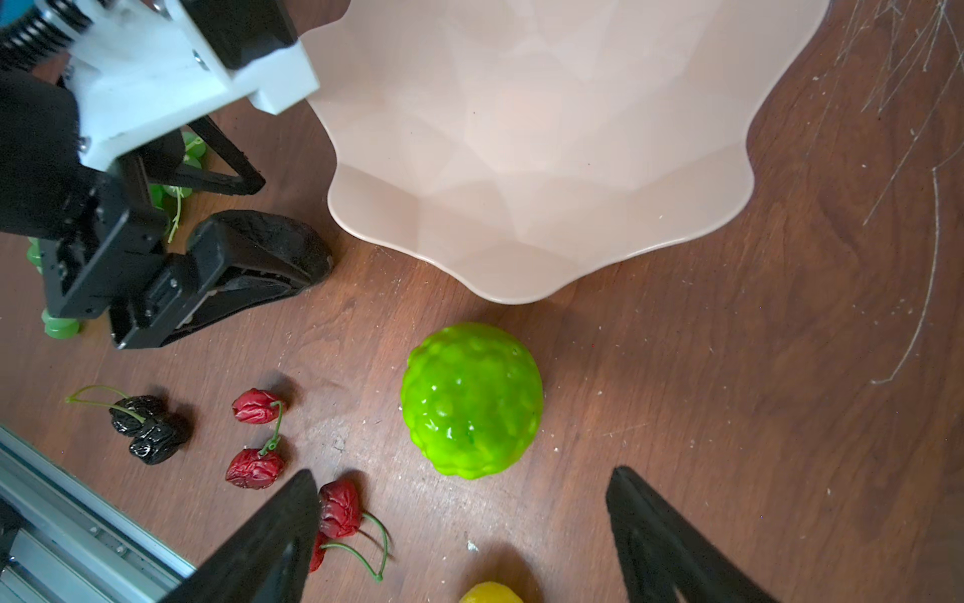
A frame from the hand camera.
toward the fruit bowl located at (537, 130), the camera-relative depth direction for the bumpy green ball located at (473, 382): farther
The correct sideways move for the gripper to line up with the fruit bowl located at (537, 130) is to the right.
Vertical direction in the photo, the fruit bowl located at (537, 130) to the bumpy green ball: down.
